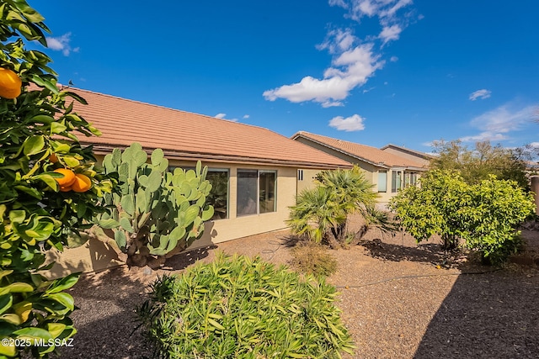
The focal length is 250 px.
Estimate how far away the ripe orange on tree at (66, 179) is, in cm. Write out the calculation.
Opposite edges: (55, 178), (74, 178)
True size ≈ 10.0 cm
Size in pixels = 74 - 55 = 19 px
Distance = focal length * true size / size in pixels = 250 * 10.0 / 19 = 131.6 cm
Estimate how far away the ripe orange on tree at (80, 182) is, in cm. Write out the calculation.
Opposite edges: (71, 185), (91, 185)
True size ≈ 11.2 cm
Size in pixels = 91 - 71 = 20 px
Distance = focal length * true size / size in pixels = 250 * 11.2 / 20 = 140.0 cm
